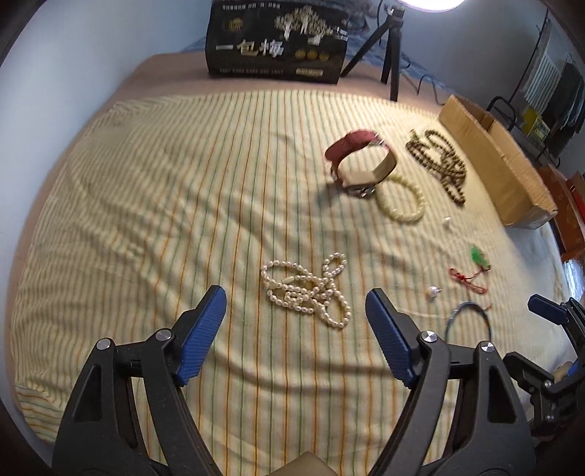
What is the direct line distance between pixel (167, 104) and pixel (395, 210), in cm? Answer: 31.7
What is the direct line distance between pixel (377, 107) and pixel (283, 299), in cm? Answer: 31.7
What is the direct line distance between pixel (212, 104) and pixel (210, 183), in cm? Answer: 14.6
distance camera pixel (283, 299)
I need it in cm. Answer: 14.5
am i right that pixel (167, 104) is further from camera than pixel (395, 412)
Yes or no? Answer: yes
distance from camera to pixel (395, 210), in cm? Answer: 18.9
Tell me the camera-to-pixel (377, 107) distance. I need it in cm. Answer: 29.9
